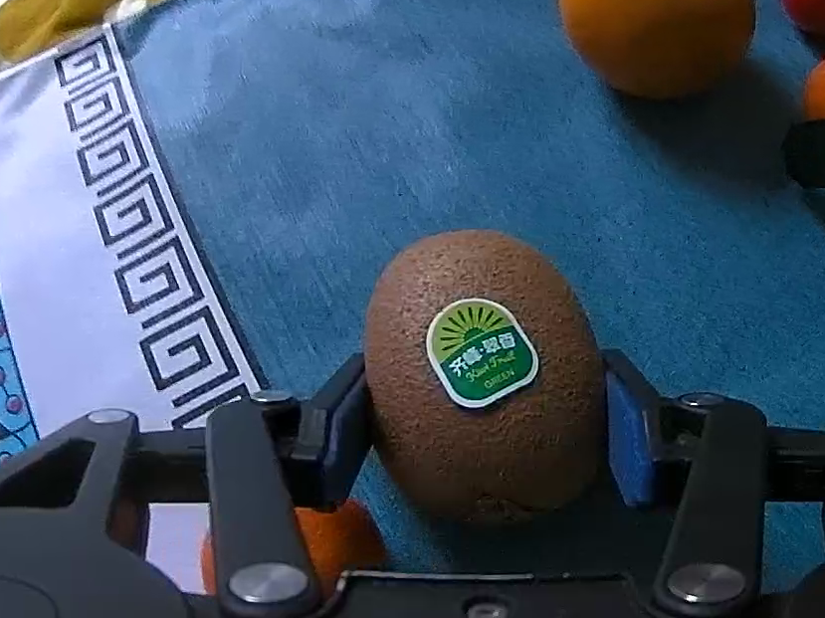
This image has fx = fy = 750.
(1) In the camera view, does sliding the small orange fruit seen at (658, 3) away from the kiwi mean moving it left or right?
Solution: right
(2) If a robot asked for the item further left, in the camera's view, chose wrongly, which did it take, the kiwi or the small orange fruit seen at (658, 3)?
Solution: the small orange fruit
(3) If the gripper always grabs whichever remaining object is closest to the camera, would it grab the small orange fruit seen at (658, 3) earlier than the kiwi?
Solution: no
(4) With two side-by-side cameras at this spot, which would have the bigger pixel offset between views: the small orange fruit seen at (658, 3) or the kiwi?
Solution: the kiwi
